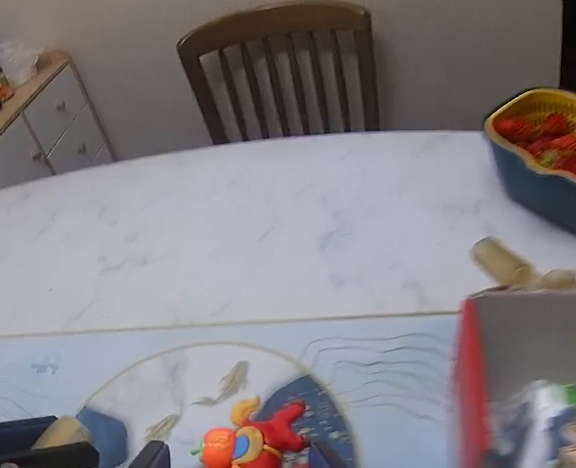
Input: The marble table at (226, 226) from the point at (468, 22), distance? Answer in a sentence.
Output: It's about 38.5 inches.
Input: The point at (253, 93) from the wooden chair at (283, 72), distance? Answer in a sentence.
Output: It's about 3.8 inches.
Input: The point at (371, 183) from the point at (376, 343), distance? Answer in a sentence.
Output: It's about 8.6 inches.
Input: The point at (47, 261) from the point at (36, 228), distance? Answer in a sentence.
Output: It's about 3.5 inches.
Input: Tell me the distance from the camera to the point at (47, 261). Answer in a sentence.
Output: It's about 22.0 inches away.
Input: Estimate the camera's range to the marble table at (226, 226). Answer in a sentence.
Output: The camera is 21.1 inches from the marble table at (226, 226).
